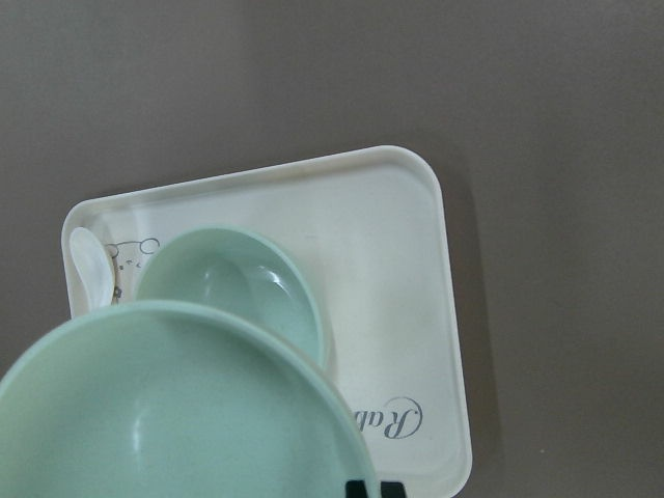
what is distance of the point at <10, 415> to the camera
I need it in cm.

~17.9 centimeters

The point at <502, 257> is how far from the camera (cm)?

~27.7 centimeters

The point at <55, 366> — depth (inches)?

~7.2 inches

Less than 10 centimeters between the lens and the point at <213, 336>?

No

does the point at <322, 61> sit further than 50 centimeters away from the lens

No

